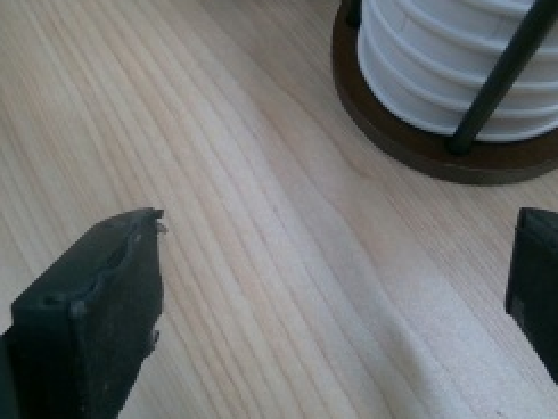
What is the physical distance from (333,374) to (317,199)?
0.060m

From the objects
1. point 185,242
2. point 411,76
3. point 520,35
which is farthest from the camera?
point 185,242

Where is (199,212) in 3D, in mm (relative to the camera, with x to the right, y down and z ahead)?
(-28, 1, 177)

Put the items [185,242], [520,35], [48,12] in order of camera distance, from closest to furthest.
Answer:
[520,35] < [185,242] < [48,12]

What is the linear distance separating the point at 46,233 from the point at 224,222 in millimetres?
64

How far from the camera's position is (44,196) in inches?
7.27

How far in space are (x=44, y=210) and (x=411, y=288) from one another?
13.3 cm

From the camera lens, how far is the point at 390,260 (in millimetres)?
165

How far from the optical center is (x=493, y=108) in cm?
13.7

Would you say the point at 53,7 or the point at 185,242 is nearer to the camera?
the point at 185,242

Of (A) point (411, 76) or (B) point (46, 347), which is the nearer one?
(B) point (46, 347)

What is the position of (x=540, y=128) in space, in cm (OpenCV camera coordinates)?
(8.7, -2.7, 16.1)

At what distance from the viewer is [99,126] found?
19.5 cm

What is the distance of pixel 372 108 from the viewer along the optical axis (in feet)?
0.577

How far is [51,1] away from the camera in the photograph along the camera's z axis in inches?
8.72

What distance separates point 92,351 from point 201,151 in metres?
0.127

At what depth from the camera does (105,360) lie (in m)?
0.072

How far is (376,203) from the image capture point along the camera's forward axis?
0.173m

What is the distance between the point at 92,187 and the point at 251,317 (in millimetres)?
77

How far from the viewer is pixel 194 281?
0.168 metres

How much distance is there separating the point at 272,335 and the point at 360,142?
3.03 inches

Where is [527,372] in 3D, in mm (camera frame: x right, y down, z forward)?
(76, 50, 149)

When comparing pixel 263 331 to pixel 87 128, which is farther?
pixel 87 128
